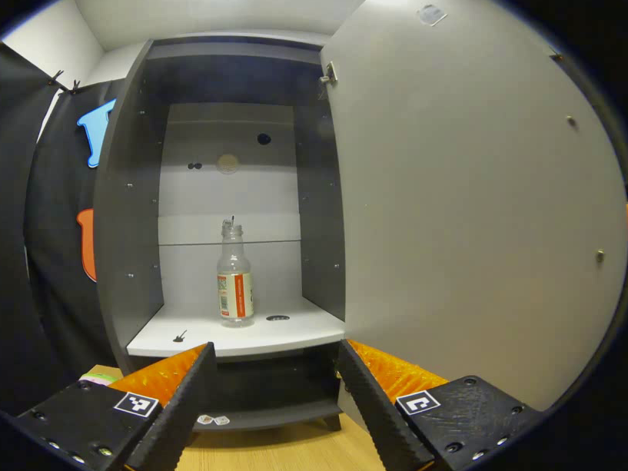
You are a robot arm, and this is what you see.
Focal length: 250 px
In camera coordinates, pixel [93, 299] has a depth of 49.3 cm.
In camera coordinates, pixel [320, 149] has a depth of 44.1 cm.
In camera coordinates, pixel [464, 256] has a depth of 17.9 cm.
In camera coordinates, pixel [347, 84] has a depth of 30.5 cm.
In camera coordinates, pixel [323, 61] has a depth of 35.2 cm.
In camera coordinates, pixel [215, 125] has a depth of 54.1 cm.
